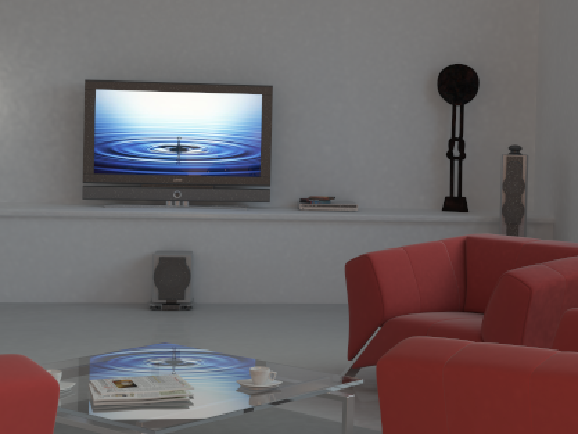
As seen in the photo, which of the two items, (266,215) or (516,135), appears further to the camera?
(516,135)

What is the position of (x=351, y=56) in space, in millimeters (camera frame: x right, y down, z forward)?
(478, -1237, 9415)

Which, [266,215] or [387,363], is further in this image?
[266,215]

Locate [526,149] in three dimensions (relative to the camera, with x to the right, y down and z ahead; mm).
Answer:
(1862, -532, 9539)

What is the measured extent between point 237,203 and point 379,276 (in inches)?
141

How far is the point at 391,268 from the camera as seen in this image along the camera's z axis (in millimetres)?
6076

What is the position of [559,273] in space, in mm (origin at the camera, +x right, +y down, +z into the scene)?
(1225, 260, 5512)

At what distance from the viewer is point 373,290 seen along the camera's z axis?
6.00 metres

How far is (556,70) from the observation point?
892 centimetres

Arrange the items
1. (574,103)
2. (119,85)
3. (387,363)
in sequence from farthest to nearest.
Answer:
(119,85)
(574,103)
(387,363)

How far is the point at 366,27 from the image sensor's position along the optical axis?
940cm

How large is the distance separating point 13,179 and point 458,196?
10.9ft

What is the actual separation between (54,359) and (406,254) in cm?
203

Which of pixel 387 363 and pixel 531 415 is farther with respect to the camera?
pixel 387 363

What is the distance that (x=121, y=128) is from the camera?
9131 mm

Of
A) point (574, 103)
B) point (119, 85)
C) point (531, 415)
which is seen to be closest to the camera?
point (531, 415)

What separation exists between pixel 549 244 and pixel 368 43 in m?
3.67

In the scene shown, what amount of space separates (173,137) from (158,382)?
15.0 ft

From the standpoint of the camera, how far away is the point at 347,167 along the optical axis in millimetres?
9482

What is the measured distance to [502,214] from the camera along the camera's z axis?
8635mm

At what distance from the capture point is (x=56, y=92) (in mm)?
9321

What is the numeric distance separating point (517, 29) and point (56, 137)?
3.61 metres

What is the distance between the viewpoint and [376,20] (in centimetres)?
940
